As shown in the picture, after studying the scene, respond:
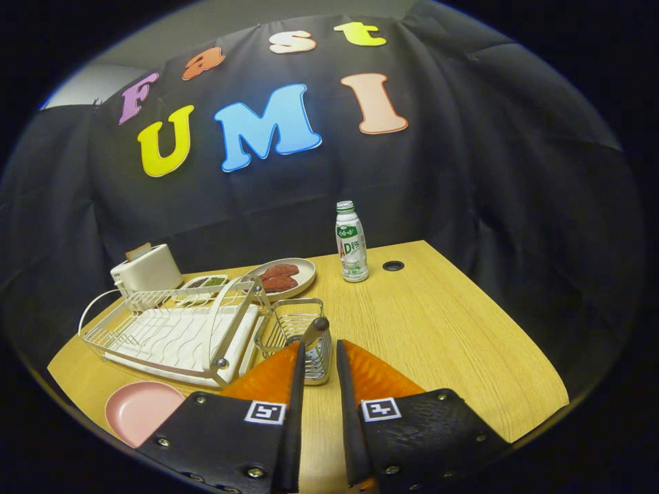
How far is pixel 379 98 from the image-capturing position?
0.568 meters

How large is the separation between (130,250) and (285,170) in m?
0.833

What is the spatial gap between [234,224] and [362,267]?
1.564 feet

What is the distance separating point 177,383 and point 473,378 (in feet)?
1.382

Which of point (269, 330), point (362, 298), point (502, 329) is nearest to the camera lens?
point (502, 329)

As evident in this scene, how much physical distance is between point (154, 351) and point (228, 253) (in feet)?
1.657

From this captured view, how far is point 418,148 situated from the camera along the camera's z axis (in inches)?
24.81

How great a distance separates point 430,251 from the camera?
0.624m

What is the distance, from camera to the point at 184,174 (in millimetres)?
653

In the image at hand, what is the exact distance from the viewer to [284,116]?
1.959 feet

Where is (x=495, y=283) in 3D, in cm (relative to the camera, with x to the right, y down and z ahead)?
(60.5, 14.3, 64.1)

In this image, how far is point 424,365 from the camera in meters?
0.231

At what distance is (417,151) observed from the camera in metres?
0.635

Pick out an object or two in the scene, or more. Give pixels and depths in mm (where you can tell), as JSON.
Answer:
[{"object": "small wire basket", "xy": [294, 333]}, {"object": "light wooden desk", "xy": [437, 322], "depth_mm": 310}, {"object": "white wire dish rack", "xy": [176, 333]}, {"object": "pink plate", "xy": [139, 410]}, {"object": "cream toaster", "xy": [147, 269], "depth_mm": 494}, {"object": "green cap", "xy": [345, 207], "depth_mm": 468}]

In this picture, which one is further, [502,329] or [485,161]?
[485,161]

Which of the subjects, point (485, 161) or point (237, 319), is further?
point (485, 161)

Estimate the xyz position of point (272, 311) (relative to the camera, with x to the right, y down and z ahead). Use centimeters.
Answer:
(-11.7, 15.0, 43.2)

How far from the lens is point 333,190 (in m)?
0.683
